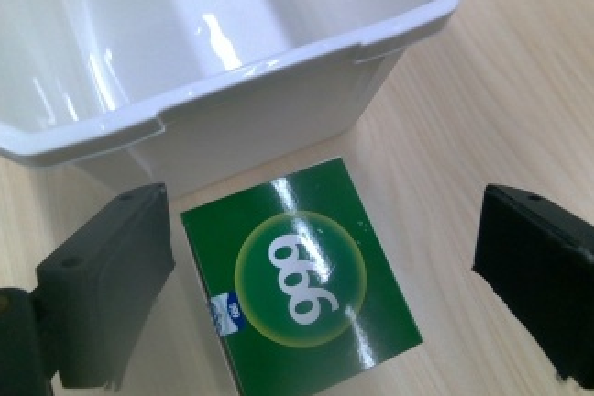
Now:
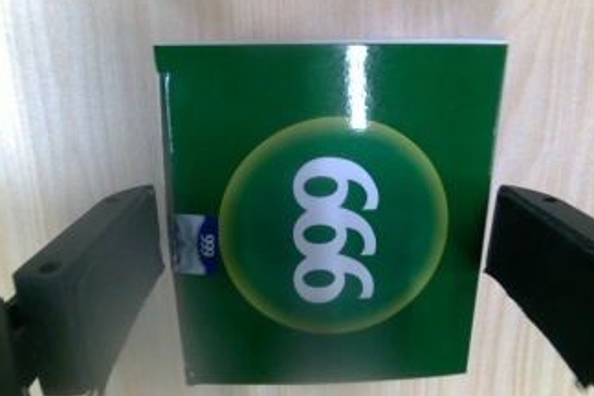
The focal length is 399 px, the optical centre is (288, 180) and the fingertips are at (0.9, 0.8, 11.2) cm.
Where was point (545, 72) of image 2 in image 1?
[402, 173]
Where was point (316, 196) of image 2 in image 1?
[283, 258]
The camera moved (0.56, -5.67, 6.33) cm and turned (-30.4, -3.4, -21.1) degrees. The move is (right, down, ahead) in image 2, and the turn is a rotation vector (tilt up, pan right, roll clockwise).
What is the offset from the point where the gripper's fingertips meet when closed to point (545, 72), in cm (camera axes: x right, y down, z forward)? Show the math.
Same point in image 1: (402, 173)
Lens distortion: small
Corrected for the turn = (402, 173) rotated by (30.4, 3.4, 21.1) degrees = (483, -2)
Shift in y = -2 - 72 = -74 px
Pixels from centre = -2 - 180 = -182 px
Depth = (focal length * move down - pixels from centre * move ahead) / shift = (399 * (-5.67) - (-182) * 6.33) / (-74) = (-2262.33 - (-1152.06)) / (-74) = -1110.27 / (-74) = 15.0 cm
Right of the camera = (x - centre x) * depth / focal length = (545 - 288) * 15.0 / 399 = 9.7 cm
Down from the camera = (y - centre y) * depth / focal length = (72 - 180) * 15.0 / 399 = -4.1 cm
From the fingertips = (right, down, depth) - fingertips = (9.7, -4.1, 15.0) - (0.9, 0.8, 11.2) = (8.8, -4.9, 3.8) cm
If I closed now, would that point be between the fingertips? no
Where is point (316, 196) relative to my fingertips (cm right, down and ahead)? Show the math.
Same point in image 1: (283, 258)
Lens distortion: small
Corrected for the turn = (283, 258) rotated by (30.4, 3.4, 21.1) degrees = (319, 42)
Shift in y = 42 - 196 = -154 px
Pixels from centre = 42 - 180 = -138 px
Depth = (focal length * move down - pixels from centre * move ahead) / shift = (399 * (-5.67) - (-138) * 6.33) / (-154) = (-2262.33 - (-873.54)) / (-154) = -1388.79 / (-154) = 9.0 cm
Right of the camera = (x - centre x) * depth / focal length = (316 - 288) * 9.0 / 399 = 0.6 cm
Down from the camera = (y - centre y) * depth / focal length = (196 - 180) * 9.0 / 399 = 0.4 cm
From the fingertips = (right, down, depth) - fingertips = (0.6, 0.4, 9.0) - (0.9, 0.8, 11.2) = (-0.3, -0.4, -2.2) cm
If I closed now, would that point be between the fingertips? maybe
